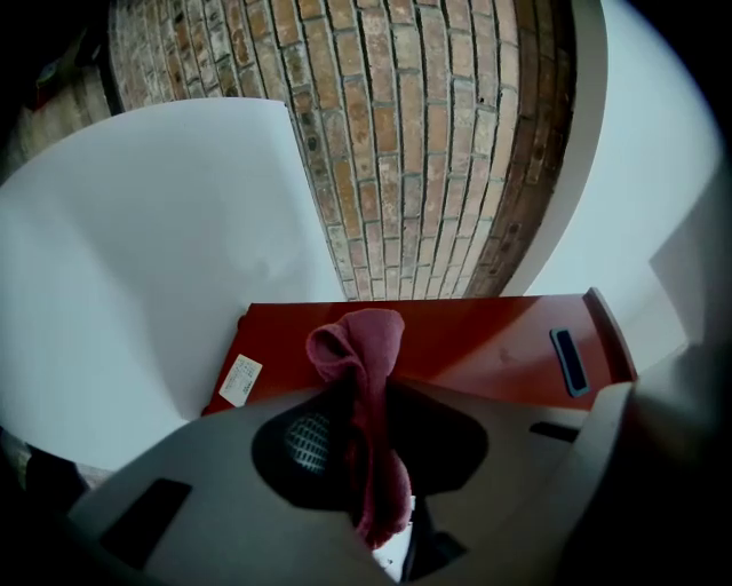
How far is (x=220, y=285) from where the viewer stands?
179 mm

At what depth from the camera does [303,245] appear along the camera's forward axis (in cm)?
40.7

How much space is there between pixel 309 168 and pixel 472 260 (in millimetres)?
596

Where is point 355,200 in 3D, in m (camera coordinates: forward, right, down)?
(0.440, -0.029, -0.257)

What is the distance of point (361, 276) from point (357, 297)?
133 mm

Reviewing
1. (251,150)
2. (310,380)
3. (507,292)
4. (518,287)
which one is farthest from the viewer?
(507,292)

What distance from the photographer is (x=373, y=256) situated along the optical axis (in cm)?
59.1

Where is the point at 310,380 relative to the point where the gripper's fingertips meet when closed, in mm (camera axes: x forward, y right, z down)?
(31, -57, 24)

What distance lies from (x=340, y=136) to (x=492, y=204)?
44.3 cm

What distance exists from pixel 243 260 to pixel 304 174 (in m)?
0.30

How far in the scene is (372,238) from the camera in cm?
53.2

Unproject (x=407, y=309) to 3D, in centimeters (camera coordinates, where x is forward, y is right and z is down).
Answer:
(18.0, 4.5, 1.6)

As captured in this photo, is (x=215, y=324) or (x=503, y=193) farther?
(x=503, y=193)

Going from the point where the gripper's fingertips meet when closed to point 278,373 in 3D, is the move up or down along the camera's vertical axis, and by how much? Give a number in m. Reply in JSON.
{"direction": "down", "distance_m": 0.022}

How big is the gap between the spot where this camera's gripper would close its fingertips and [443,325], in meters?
0.09

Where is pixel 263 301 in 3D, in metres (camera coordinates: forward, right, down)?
(0.264, -0.170, 0.012)

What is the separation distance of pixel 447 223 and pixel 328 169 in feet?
1.20

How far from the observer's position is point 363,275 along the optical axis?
26.06 inches

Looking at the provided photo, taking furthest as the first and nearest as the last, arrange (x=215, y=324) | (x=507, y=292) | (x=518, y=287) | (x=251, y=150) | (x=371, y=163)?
(x=507, y=292), (x=518, y=287), (x=371, y=163), (x=251, y=150), (x=215, y=324)

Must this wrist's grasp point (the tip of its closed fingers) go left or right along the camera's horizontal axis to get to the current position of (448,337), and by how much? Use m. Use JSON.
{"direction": "right", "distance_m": 0.072}

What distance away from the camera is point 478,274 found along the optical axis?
1.991 ft

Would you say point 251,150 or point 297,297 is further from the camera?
point 297,297

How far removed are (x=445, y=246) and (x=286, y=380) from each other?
568 mm

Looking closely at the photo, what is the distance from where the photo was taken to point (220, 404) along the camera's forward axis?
0.13 meters

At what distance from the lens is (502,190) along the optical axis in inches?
14.24

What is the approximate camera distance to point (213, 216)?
0.528 ft
